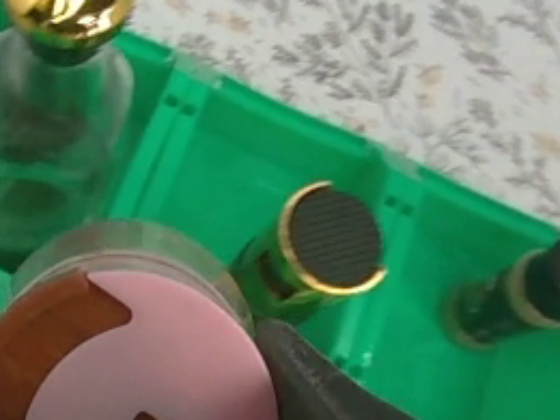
* **the spot at pixel (x=72, y=371) or the spot at pixel (x=93, y=126) in front:** the spot at pixel (x=72, y=371)
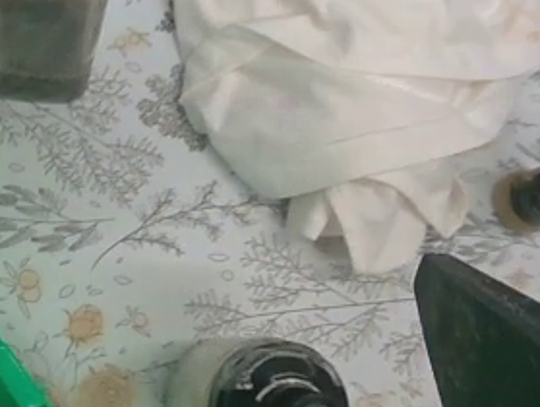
* **the spot at pixel (x=453, y=318) or the spot at pixel (x=221, y=334) in front:** the spot at pixel (x=453, y=318)
